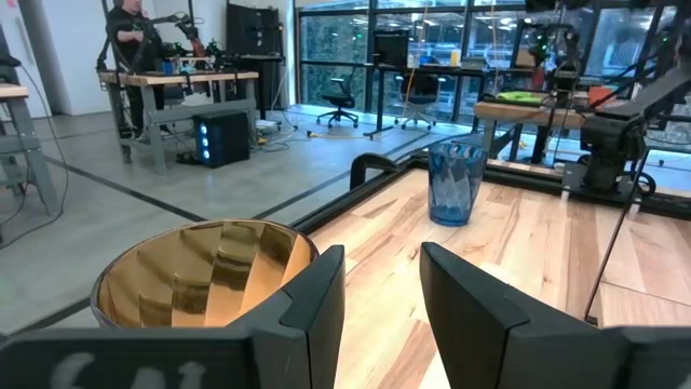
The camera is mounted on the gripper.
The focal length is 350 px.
Do you need to move left to be aligned with the blue cup at (457,158)? True or false? Answer: False
How deep is the blue cup at (457,158) relative to the fingertips, in the gripper's pointing direction? Answer: 38.6 centimeters
